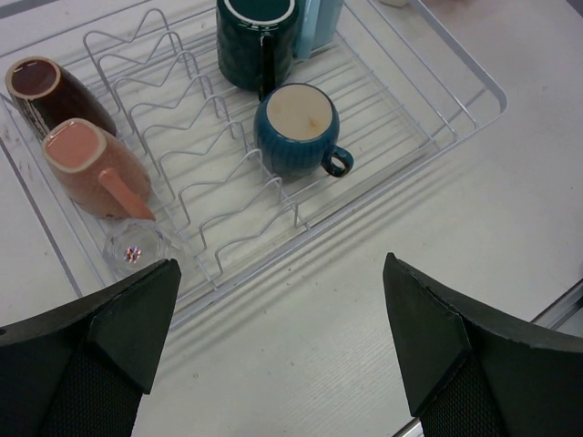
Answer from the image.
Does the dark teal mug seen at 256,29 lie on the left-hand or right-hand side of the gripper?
Left.

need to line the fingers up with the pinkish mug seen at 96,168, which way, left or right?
Left.

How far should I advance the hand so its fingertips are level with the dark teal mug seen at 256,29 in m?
0.276 meters.

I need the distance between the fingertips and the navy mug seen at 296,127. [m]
0.209 meters.

